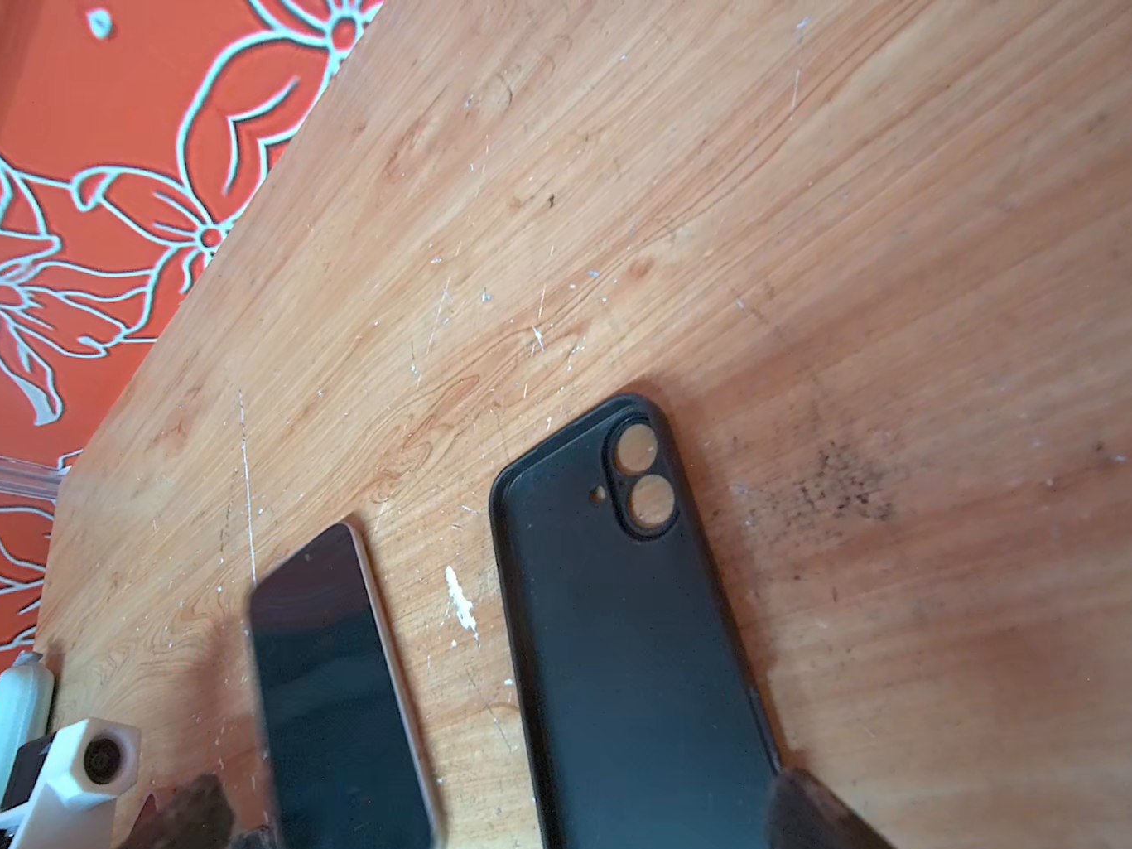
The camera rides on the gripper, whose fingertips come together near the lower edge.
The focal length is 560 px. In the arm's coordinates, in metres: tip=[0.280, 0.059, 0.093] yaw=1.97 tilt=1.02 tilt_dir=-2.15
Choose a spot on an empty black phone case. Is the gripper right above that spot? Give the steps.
Empty black phone case: at (638, 705)
Where the gripper would land: (695, 763)
Gap right in the image ≈ -0.016 m
Gap up in the image ≈ 0.013 m
Image right, in the arm's axes = (cos(yaw), sin(yaw)) = (cos(1.97), sin(1.97)) = (-0.389, 0.921)
Image up, in the arm's axes = (-sin(yaw), cos(yaw)) = (-0.921, -0.389)
Move = gap right · image right + gap up · image up = -0.016 · (-0.389, 0.921) + 0.013 · (-0.921, -0.389) = (-0.006, -0.020) m
New position = tip + move = (0.280, 0.059) + (-0.006, -0.020) = (0.274, 0.039) m
Length of the move = √((-0.006)² + (-0.020)²) = 0.021 m
Lined up (within 0.02 m)? 0.021 ≥ 0.02, so no
